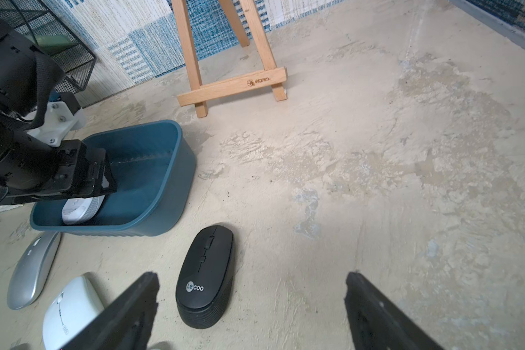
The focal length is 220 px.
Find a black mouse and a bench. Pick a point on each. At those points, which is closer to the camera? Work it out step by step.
Black mouse: at (205, 276), depth ≈ 22.9 cm
Bench: at (380, 173), depth ≈ 25.5 cm
Depths: 22.9 < 25.5
Answer: black mouse
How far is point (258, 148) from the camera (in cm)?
33.7
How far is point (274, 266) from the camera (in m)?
0.239
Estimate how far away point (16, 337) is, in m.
0.298
